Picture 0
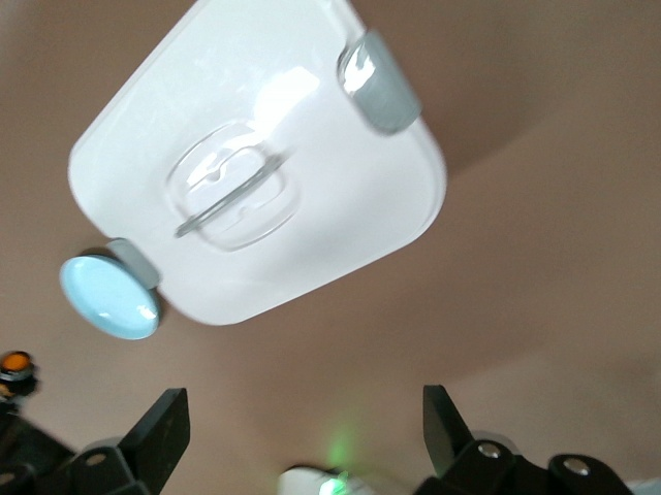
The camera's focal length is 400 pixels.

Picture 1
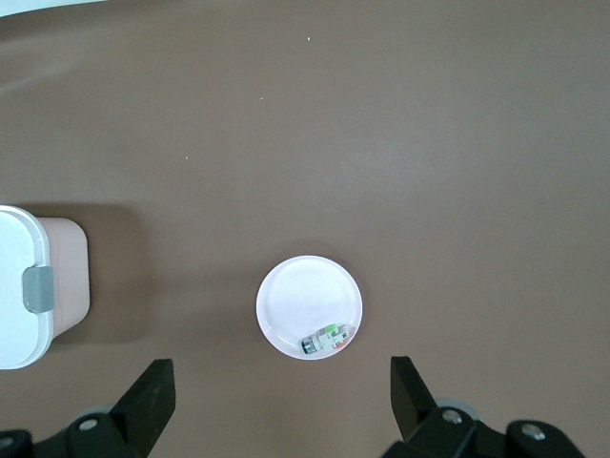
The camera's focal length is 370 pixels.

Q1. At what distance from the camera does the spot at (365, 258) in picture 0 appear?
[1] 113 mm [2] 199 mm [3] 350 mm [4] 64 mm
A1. [3]

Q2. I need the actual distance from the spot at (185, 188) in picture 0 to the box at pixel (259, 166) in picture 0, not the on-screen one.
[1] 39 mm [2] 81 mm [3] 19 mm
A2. [2]

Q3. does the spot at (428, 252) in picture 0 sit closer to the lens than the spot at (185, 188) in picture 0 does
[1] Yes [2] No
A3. [2]

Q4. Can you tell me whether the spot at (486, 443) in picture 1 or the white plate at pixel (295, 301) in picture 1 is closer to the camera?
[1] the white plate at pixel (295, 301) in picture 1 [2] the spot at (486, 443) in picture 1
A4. [2]

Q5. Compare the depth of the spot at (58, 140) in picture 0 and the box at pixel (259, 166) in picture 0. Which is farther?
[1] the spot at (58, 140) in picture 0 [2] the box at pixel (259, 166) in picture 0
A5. [1]

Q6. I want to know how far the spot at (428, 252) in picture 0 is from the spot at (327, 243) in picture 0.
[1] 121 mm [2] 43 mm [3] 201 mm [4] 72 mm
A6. [3]

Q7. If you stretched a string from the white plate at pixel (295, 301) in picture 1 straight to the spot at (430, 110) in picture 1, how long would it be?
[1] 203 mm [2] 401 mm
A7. [2]

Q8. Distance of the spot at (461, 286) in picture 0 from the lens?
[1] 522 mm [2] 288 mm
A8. [1]

